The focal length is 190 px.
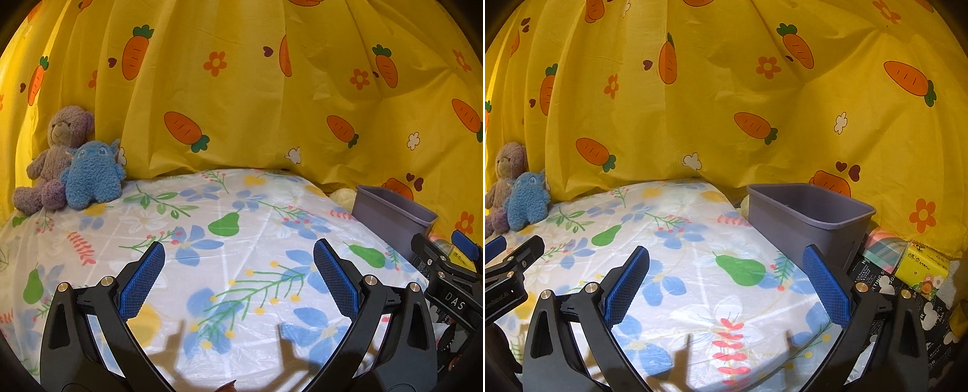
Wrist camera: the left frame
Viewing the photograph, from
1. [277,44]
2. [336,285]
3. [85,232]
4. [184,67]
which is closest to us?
[336,285]

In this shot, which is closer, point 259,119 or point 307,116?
point 259,119

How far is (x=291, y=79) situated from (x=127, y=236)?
547 mm

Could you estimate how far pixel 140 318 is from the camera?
0.512 ft

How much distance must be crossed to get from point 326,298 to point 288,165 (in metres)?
0.447

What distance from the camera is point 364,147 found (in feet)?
2.009

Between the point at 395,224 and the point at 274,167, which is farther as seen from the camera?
the point at 274,167

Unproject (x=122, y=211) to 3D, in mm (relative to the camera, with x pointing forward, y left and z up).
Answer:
(359, 268, -44)

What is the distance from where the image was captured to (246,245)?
307mm

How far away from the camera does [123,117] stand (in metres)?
0.441

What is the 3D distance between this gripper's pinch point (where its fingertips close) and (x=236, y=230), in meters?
0.216

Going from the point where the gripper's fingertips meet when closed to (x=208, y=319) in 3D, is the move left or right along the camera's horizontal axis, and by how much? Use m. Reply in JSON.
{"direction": "left", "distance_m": 0.034}

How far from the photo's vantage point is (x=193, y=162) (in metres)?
0.585

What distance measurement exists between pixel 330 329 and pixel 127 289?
0.223 metres

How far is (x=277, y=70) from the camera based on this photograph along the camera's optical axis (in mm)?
399

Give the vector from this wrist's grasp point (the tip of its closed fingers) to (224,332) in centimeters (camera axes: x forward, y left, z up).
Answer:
(2.9, 1.6, -12.0)

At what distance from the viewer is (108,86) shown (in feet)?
1.195

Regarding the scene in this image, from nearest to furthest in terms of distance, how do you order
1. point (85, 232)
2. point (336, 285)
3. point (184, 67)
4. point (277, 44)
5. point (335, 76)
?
point (336, 285)
point (85, 232)
point (277, 44)
point (184, 67)
point (335, 76)

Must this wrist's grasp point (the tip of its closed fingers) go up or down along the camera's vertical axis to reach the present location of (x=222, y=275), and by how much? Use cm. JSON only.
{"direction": "down", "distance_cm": 8.3}

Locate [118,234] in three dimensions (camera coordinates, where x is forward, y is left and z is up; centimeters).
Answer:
(29.2, 23.2, -8.1)

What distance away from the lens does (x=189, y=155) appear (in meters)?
0.575

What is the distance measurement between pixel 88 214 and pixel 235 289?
377mm

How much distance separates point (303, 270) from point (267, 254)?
6.5 centimetres

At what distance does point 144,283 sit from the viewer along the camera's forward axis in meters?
0.079

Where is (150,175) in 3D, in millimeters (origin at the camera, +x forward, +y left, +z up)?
(485, 254, 47)

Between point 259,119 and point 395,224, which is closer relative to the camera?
point 395,224

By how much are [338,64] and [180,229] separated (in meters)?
0.706
